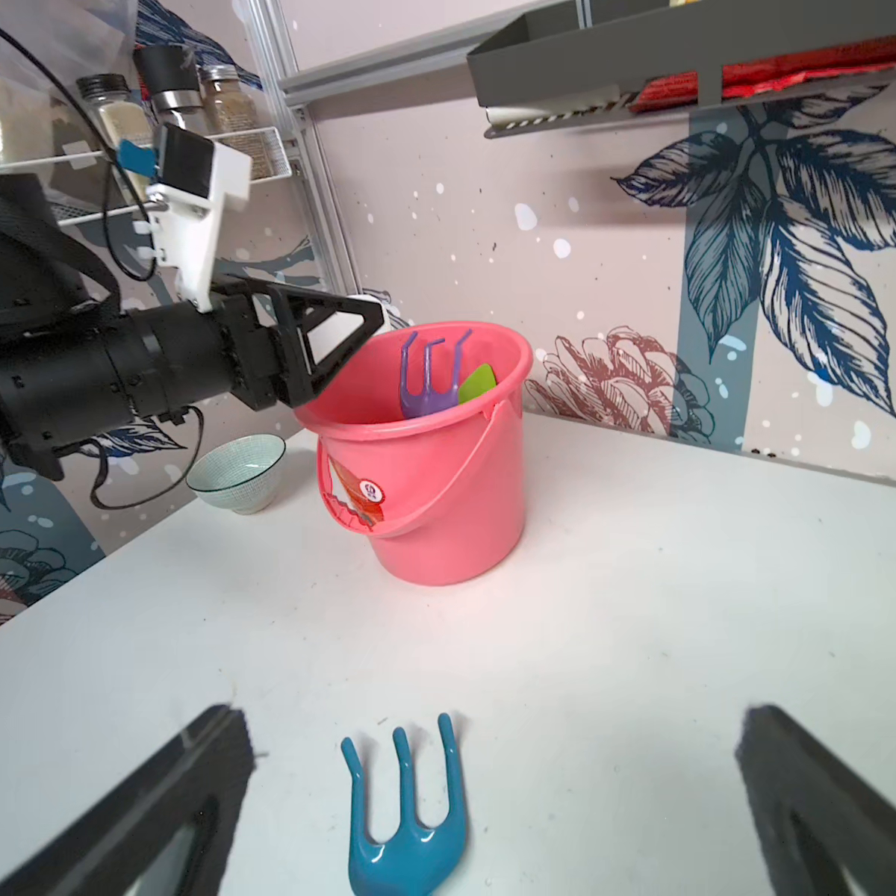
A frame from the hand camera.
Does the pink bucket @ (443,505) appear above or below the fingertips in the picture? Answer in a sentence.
The pink bucket @ (443,505) appears above the fingertips in the picture.
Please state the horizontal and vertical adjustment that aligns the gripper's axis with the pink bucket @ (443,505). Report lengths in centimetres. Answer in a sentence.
It's 4.3 centimetres left and 12.9 centimetres down in the gripper's frame.
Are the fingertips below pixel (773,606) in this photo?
Yes.
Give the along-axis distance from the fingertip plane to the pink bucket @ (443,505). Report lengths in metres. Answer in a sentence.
In the gripper's forward direction, the gap from the tips to the pink bucket @ (443,505) measures 0.268 metres.
